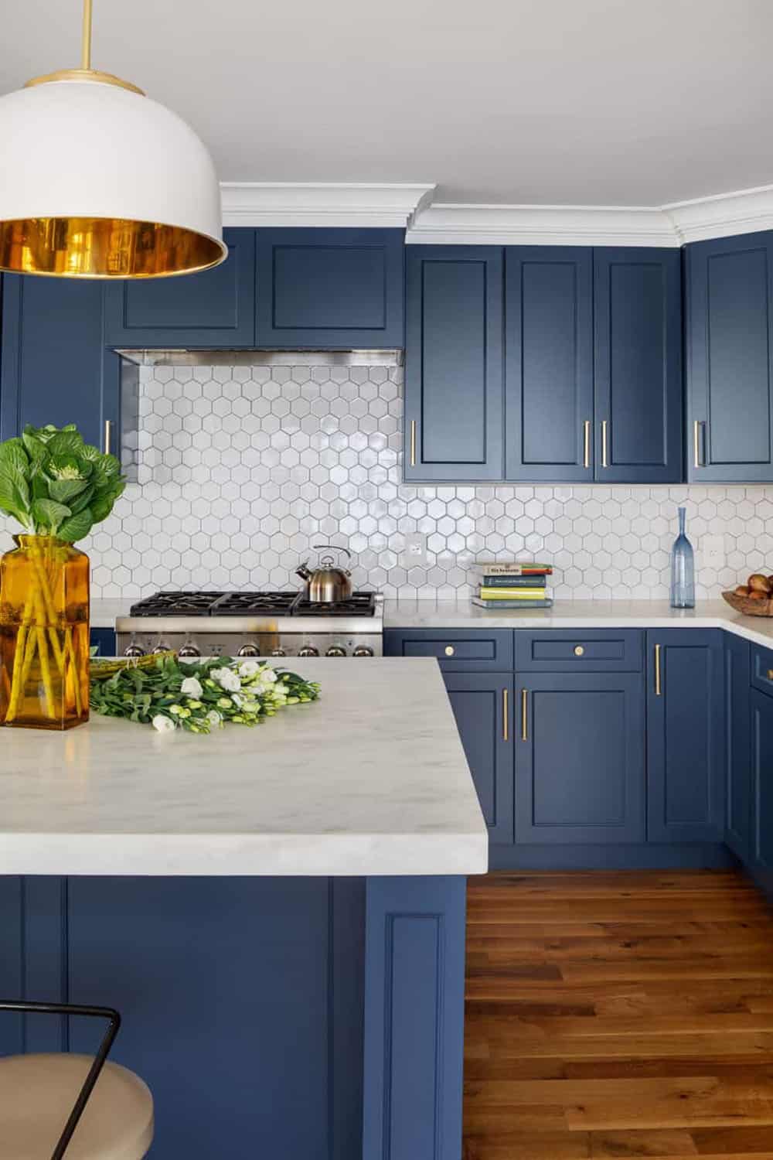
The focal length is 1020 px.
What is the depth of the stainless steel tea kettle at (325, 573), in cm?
389.5
